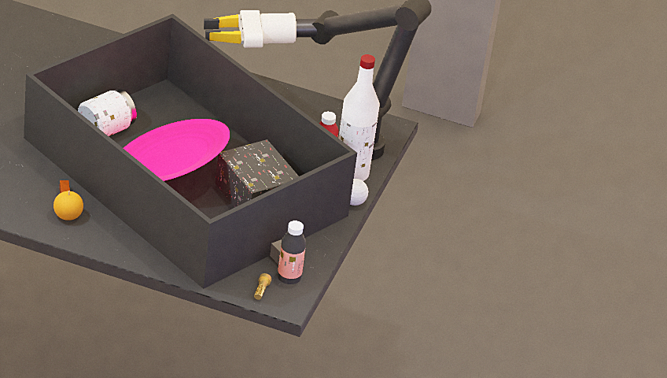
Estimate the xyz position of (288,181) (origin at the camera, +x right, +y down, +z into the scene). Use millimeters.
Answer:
(-94, -16, 4957)

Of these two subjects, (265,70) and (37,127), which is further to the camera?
(265,70)

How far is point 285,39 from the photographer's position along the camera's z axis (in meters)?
5.266

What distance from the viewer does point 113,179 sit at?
4901 millimetres

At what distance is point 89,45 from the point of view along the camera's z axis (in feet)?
17.738

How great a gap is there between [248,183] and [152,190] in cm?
23.0

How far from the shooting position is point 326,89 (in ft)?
21.761

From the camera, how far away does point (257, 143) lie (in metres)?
5.046

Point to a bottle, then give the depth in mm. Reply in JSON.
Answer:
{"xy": [292, 254], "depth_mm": 4788}

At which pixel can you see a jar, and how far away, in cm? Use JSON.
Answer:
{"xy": [110, 111], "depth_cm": 509.0}

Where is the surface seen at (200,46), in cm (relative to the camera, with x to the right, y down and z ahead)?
(-28.9, -30.9, 518.9)

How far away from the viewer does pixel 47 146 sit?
505.3 centimetres

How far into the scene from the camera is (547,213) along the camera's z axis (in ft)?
20.696

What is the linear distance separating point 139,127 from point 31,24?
0.446 metres

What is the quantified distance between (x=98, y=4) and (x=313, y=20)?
1.683 meters

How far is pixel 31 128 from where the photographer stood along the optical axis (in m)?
5.076

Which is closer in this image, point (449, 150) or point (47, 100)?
point (47, 100)

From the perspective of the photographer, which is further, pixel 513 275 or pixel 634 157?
pixel 634 157

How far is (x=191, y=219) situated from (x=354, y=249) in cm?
141.3
